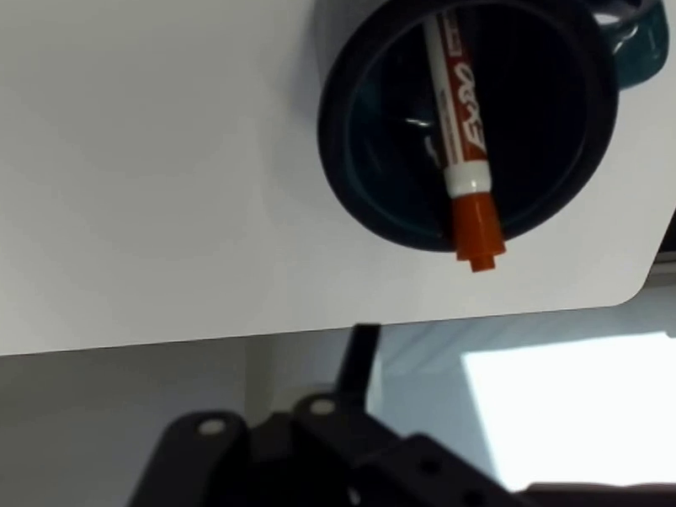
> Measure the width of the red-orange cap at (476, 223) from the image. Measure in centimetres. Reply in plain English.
Maybe 1.7 centimetres.
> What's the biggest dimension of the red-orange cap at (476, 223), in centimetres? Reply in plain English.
2.7 centimetres, roughly.
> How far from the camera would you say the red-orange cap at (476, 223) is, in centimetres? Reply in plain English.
It's roughly 21.7 centimetres from the lens.
